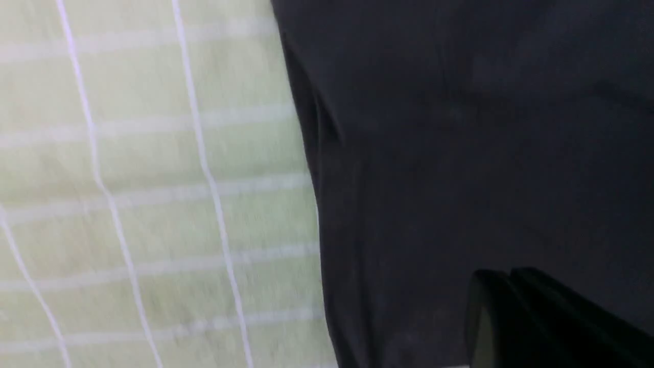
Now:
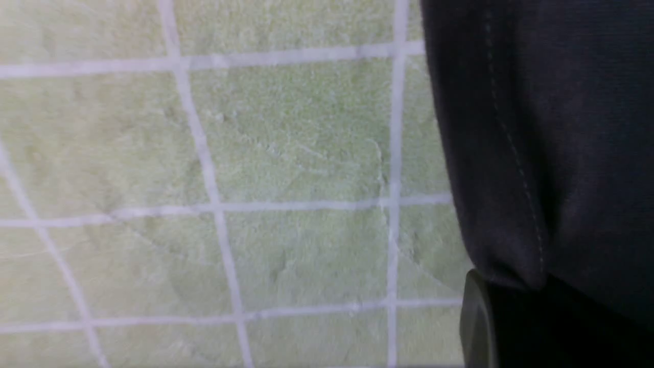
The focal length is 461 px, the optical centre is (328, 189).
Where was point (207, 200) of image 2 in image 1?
[235, 320]
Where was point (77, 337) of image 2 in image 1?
out of view
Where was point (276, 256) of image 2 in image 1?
[272, 347]
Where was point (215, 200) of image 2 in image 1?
[239, 320]
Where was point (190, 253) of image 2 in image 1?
[226, 349]
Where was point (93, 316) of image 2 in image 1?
out of view
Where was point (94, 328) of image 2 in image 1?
out of view
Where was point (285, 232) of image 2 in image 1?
[276, 334]
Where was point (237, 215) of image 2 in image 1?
[251, 327]
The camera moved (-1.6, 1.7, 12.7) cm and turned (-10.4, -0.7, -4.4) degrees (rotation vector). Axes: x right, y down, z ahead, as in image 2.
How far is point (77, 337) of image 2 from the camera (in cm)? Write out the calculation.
Match in image 1: out of view, so can't triangulate
Depth by eye: about 15.0 cm
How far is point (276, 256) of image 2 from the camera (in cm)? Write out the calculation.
Match in image 1: (272, 347)
Lens distortion: small
With the camera's turn undone = (272, 347) rotated by (10.4, 0.7, 4.4) degrees = (272, 254)
Shift in x = 272 - 276 = -4 px, too small to triangulate
Depth by eye: about 13.3 cm
